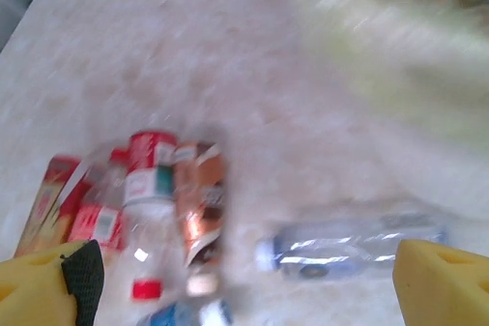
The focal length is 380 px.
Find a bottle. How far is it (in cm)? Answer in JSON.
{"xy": [186, 321], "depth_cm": 36.3}
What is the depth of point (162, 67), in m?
0.604
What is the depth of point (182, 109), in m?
0.550
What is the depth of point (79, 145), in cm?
58.1
